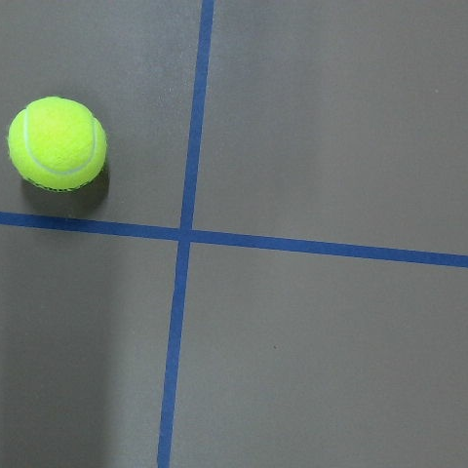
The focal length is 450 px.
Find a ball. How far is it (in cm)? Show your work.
Position in the image: (57, 138)
Edges: (8, 143), (105, 143)
Span in pixels = 105 - 8 = 97 px
Real span ≈ 6.6 cm
Depth = focal length * real span / span in pixels = 450 * 6.6 / 97 = 30.6 cm
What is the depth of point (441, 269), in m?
0.38
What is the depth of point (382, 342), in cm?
37.3
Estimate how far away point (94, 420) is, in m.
0.36
